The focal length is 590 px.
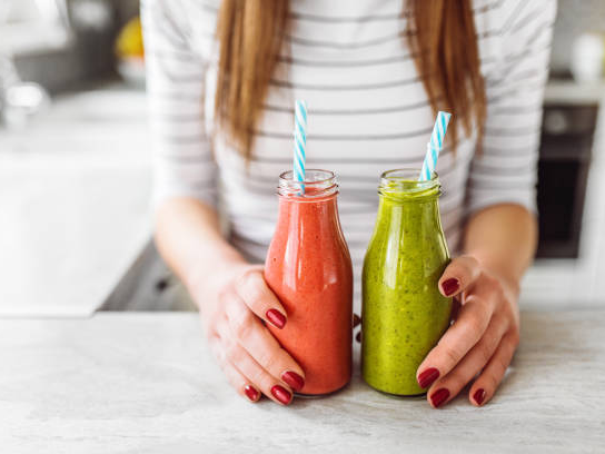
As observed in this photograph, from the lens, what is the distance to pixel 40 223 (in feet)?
3.44

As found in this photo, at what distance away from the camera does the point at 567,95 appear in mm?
2195

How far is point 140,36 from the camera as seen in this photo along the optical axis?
2411 millimetres

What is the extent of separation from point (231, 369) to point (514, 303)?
0.98ft

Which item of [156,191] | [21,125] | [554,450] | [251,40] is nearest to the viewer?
[554,450]

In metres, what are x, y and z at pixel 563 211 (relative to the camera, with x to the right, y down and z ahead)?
(1.01, -0.06, 2.31)

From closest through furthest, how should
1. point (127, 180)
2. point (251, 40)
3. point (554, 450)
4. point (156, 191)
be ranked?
1. point (554, 450)
2. point (251, 40)
3. point (156, 191)
4. point (127, 180)

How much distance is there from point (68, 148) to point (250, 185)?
83 centimetres

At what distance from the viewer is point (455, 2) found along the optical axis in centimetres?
75

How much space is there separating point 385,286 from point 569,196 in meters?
2.03

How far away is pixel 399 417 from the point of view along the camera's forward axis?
1.66 ft

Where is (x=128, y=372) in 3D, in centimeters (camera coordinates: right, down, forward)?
(-17, 14, 58)

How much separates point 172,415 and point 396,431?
193 mm

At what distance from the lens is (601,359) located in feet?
1.98

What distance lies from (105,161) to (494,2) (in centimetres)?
98

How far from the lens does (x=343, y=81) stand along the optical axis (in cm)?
80

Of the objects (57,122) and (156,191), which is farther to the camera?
(57,122)

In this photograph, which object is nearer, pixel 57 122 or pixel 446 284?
pixel 446 284

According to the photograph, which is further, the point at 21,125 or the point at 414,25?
the point at 21,125

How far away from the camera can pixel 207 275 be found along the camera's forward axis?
67 cm

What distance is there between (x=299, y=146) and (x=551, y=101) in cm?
202

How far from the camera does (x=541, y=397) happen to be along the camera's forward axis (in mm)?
540

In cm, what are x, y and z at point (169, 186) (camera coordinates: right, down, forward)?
(-20, -6, 89)
